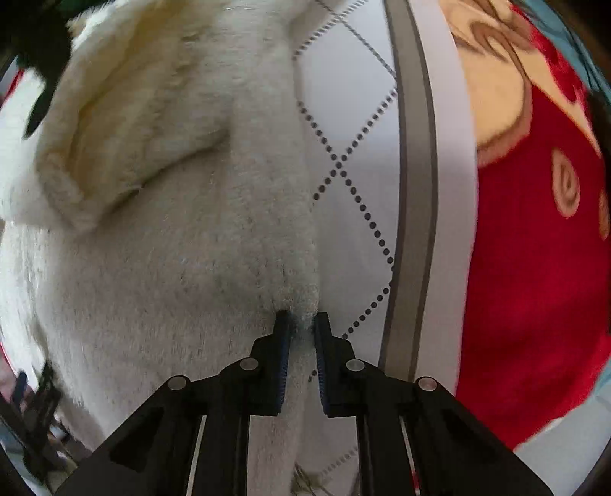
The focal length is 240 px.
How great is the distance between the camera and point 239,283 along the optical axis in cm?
11.0

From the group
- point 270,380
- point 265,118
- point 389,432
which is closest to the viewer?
point 389,432

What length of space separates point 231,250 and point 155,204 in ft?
0.18

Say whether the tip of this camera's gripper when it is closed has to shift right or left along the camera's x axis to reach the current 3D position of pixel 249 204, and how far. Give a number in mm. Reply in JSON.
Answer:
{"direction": "left", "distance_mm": 26}

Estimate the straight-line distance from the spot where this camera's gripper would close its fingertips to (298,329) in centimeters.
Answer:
1.9

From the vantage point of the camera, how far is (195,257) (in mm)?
110

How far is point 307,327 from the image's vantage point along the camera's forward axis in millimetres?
112

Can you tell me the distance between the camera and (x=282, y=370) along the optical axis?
0.08 meters

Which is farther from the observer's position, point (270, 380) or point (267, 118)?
point (267, 118)

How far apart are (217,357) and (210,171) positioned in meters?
0.10

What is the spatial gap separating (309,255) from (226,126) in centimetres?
7.5

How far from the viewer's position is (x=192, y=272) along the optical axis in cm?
11.0

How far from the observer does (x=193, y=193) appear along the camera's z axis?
0.339 feet

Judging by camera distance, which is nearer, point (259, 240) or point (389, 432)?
point (389, 432)

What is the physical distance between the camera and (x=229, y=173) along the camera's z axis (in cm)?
10.0

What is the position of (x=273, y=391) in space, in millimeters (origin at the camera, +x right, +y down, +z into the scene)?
(-10, 42, 64)

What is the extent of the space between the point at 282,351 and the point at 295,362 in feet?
0.11

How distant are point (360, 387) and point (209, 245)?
0.09 metres

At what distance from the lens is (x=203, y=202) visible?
0.341ft

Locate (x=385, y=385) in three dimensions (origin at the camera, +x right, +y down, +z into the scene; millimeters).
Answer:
(26, 41, 64)

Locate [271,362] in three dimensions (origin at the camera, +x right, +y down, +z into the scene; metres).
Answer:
(-0.012, 0.037, 0.076)

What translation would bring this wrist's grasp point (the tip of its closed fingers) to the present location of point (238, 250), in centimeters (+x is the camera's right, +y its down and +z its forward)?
(-3.2, -4.0, -2.3)

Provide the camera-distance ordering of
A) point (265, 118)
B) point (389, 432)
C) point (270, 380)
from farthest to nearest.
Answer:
point (265, 118) > point (270, 380) > point (389, 432)

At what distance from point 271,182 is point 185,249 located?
2.22 inches

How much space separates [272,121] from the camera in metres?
0.10
